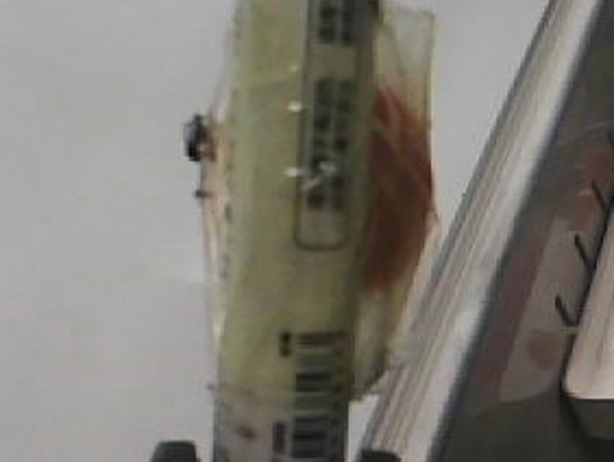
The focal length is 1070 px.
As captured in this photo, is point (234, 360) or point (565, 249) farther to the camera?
point (565, 249)

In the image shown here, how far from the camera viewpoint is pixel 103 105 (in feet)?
0.983

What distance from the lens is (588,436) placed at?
1.581 feet

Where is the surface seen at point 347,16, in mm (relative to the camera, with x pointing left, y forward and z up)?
(-4, 94, 19)

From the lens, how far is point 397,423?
28.9cm

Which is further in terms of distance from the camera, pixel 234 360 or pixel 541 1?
pixel 541 1

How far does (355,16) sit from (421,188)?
0.87 inches

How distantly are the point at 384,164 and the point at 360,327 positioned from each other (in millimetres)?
17

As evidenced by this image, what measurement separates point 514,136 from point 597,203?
181 millimetres

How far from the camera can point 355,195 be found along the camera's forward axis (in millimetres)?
97

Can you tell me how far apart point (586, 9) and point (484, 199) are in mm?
111

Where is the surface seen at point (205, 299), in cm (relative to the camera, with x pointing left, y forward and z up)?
(2.6, 27.9, -1.8)

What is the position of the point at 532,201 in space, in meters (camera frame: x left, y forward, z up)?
(-0.072, 0.347, 0.009)

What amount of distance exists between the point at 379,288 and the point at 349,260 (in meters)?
0.010

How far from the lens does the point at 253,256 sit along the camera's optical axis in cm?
9.6

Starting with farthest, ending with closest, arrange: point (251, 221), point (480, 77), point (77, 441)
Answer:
1. point (480, 77)
2. point (77, 441)
3. point (251, 221)

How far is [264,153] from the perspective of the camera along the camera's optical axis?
0.094 metres

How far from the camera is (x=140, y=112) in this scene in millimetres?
304

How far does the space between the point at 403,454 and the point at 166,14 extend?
0.151 meters

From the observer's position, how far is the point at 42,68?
29.7 cm

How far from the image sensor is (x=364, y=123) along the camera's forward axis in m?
0.097

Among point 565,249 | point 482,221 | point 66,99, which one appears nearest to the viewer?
point 66,99

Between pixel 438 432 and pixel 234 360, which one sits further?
pixel 438 432
